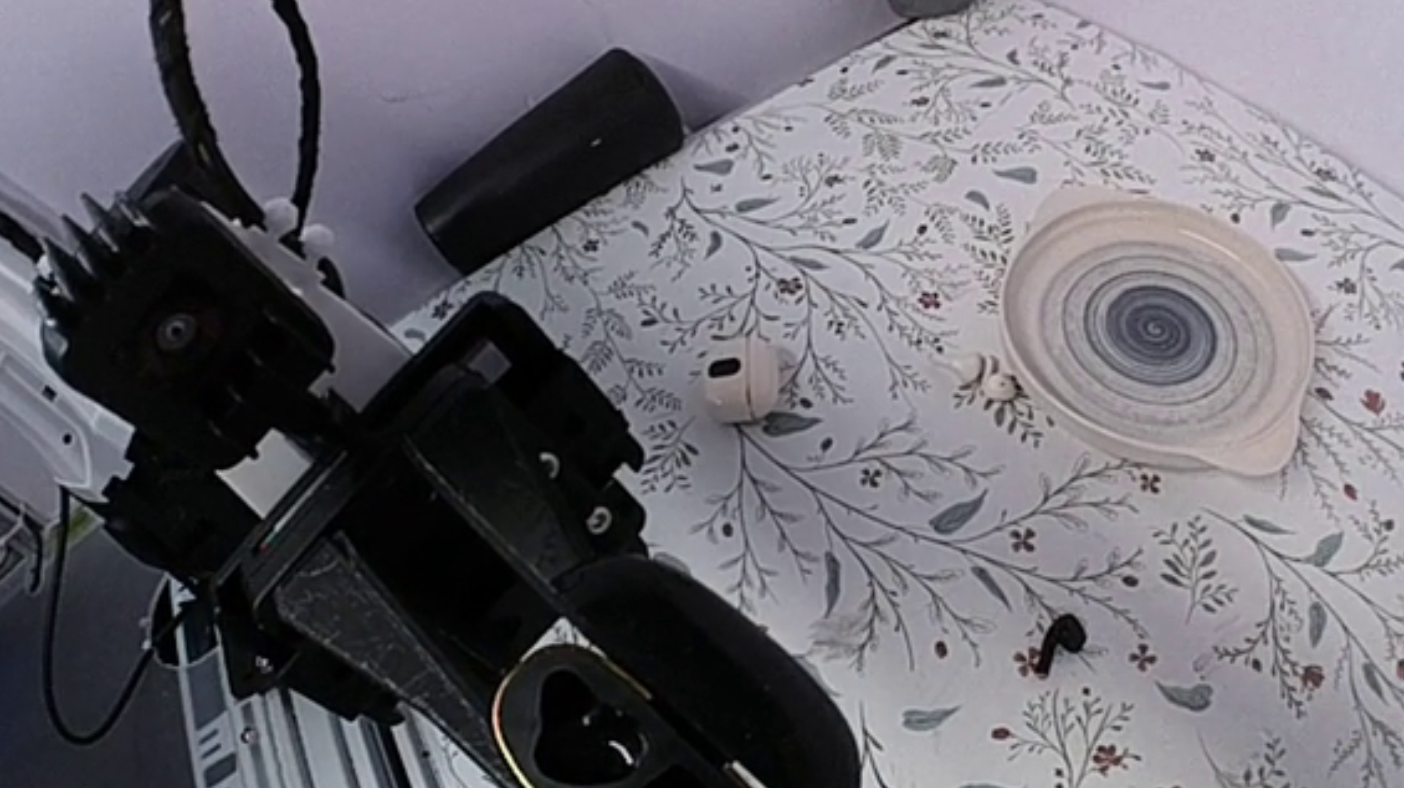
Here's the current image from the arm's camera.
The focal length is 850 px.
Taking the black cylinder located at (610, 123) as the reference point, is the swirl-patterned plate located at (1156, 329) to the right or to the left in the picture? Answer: Right.
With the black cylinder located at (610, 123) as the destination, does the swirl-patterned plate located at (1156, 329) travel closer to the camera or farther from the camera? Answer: Farther.
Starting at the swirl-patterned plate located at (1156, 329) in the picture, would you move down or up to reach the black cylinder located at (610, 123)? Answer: Up.
